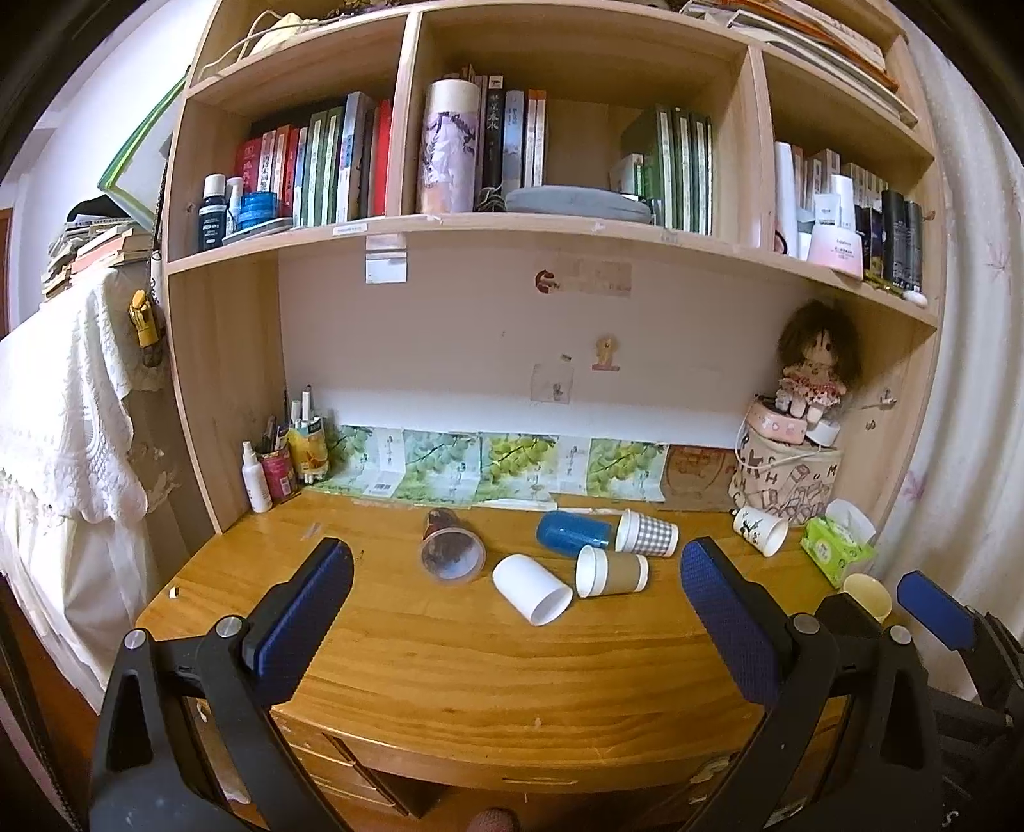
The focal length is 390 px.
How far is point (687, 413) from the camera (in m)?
0.700
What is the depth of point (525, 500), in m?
0.711
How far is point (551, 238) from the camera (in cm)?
60.5
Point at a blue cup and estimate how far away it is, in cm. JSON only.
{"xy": [573, 530], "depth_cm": 55.2}
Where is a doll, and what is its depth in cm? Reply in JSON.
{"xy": [813, 386], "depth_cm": 54.8}
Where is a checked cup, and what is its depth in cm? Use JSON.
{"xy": [647, 533], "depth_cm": 54.2}
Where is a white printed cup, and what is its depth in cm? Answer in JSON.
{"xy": [760, 528], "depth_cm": 54.2}
